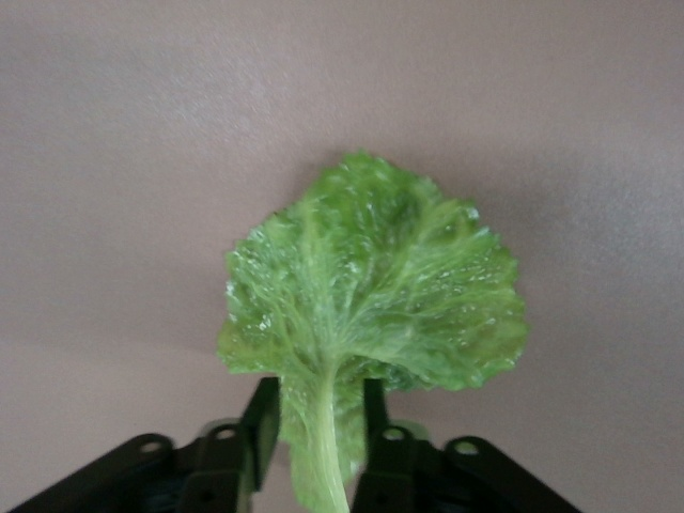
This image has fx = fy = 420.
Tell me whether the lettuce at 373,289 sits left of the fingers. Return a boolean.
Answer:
False
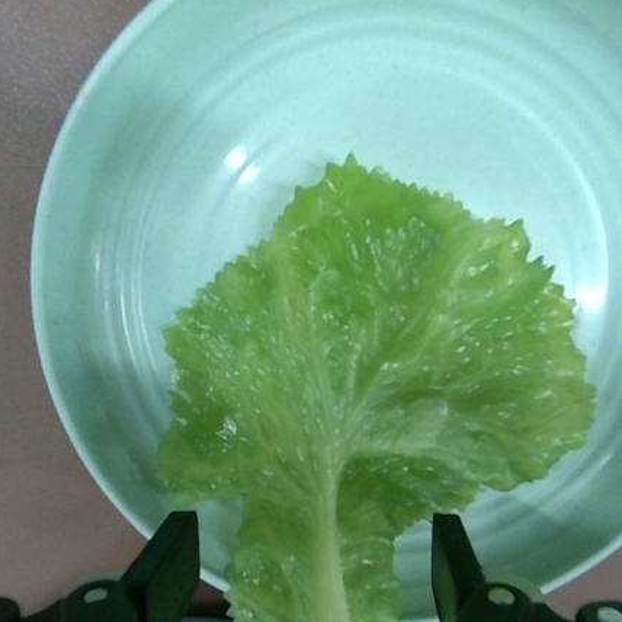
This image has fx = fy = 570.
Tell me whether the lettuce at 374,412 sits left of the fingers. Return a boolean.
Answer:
False
